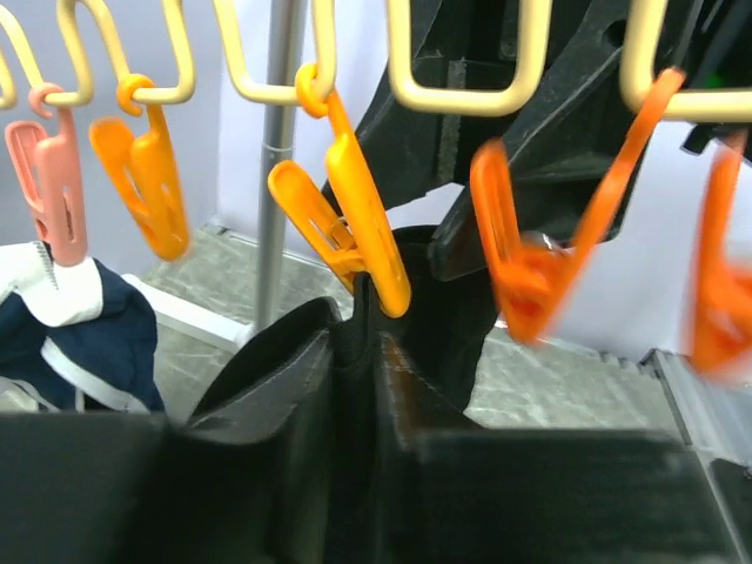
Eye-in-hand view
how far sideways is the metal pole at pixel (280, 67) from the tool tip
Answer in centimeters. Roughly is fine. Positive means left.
6
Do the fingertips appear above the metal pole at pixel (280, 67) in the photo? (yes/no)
No.
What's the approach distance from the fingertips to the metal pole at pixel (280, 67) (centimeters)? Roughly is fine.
22
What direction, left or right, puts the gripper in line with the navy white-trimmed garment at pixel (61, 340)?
left
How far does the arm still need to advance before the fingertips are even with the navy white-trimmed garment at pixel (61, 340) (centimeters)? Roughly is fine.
3
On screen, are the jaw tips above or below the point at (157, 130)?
Below.
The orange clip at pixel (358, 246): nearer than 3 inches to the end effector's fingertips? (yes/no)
Yes.
